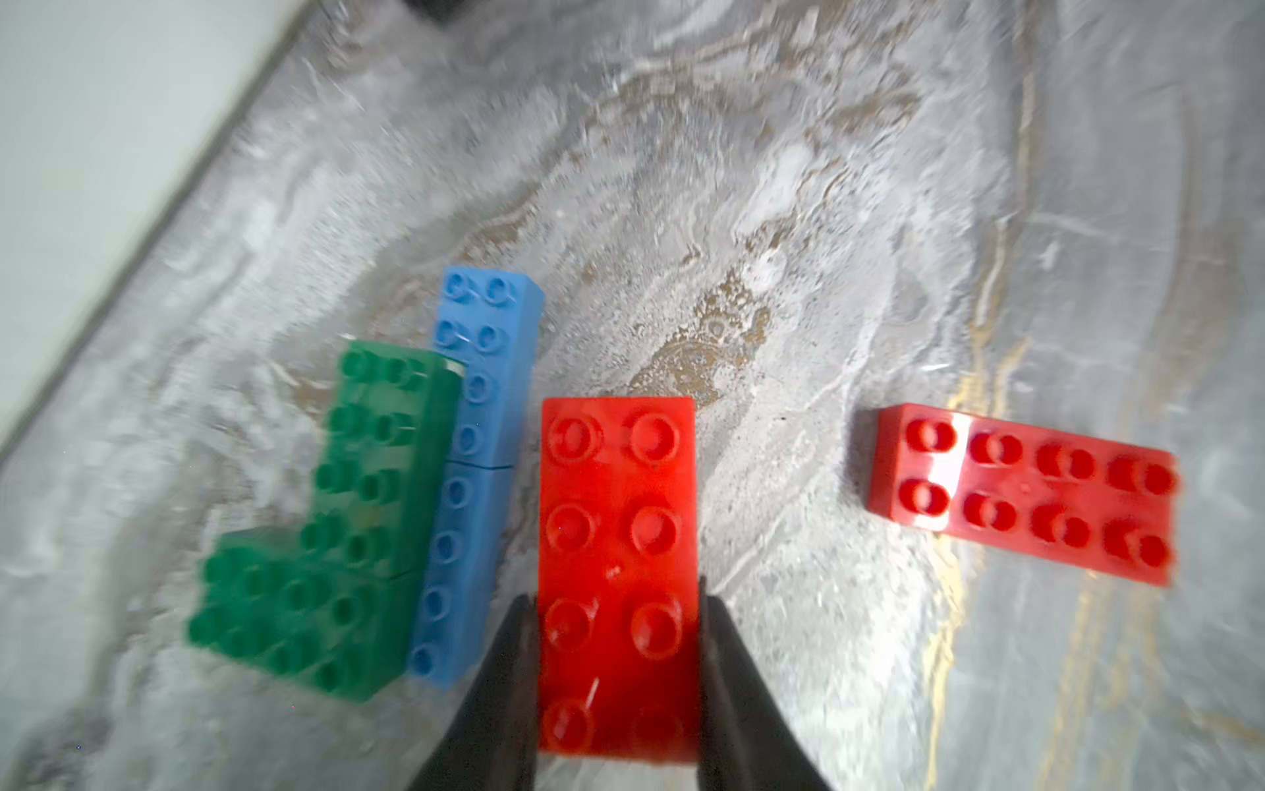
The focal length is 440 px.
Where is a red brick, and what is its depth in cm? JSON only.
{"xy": [617, 522], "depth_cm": 8.4}
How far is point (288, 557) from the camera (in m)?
0.133
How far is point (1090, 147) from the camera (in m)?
0.140
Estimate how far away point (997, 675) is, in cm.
12.5
